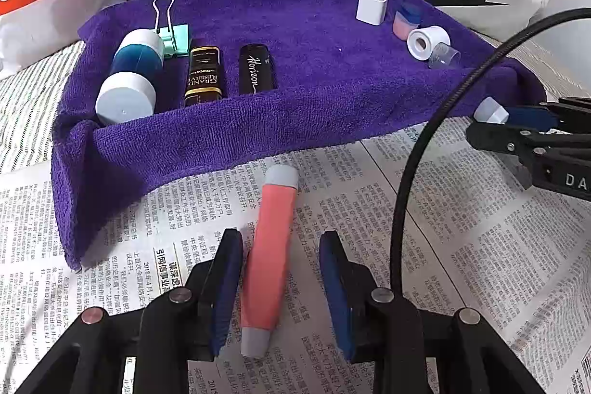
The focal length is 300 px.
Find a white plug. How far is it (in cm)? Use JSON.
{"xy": [371, 7], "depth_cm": 26.0}
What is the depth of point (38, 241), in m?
0.11
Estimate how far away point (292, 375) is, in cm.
8.9
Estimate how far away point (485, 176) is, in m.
0.15
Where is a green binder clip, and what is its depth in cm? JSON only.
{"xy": [175, 37], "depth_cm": 21.1}
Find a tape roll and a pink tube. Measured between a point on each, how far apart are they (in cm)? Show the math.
Tape roll: pixel (424, 43), depth ~ 22.4 cm
Pink tube: pixel (270, 245), depth ~ 11.6 cm
Gap across the image ~ 19.3 cm
Depth gap = 22.4 - 11.6 = 10.8 cm
Distance = sqrt(gap across the image**2 + depth gap**2) = sqrt(19.3**2 + 10.8**2) = 22.1 cm
